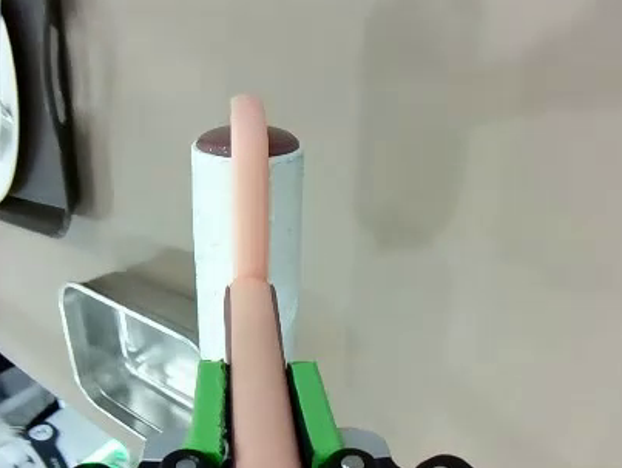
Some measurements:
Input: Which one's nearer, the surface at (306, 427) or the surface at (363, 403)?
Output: The surface at (306, 427).
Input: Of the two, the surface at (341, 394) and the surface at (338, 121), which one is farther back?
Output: The surface at (341, 394).
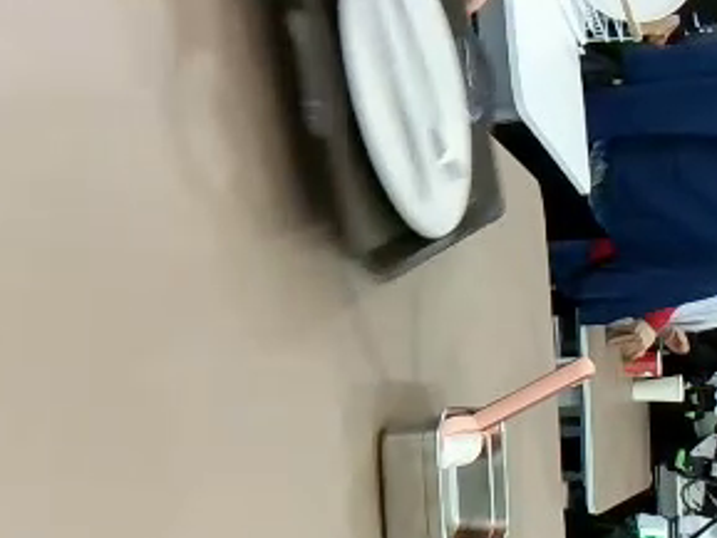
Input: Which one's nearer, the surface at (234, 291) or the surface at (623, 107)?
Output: The surface at (234, 291).
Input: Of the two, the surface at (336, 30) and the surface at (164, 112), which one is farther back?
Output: The surface at (336, 30).
